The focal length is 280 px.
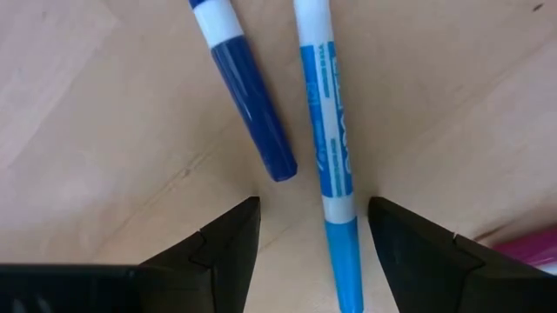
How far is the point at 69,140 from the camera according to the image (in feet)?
0.343

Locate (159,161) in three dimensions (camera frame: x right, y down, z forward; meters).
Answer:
(-0.046, 0.001, 0.106)

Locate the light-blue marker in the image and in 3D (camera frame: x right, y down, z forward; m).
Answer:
(329, 130), at (0.015, -0.009, 0.088)

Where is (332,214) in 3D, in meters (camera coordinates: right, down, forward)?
(0.018, 0.019, 0.098)

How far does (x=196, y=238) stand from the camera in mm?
70

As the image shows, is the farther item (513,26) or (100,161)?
(100,161)

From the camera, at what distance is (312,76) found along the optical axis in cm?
8.3

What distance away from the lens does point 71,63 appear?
0.094m

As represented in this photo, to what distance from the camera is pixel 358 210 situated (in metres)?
0.109

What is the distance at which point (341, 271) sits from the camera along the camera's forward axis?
0.107 m

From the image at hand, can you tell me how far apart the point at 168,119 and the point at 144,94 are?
11 mm

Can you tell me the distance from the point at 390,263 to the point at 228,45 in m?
0.078

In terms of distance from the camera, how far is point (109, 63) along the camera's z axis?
0.307 ft

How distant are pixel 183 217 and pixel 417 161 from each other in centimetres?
9.3

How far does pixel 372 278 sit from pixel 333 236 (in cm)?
3.7

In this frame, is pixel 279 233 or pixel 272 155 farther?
pixel 279 233

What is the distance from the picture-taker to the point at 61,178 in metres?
0.111
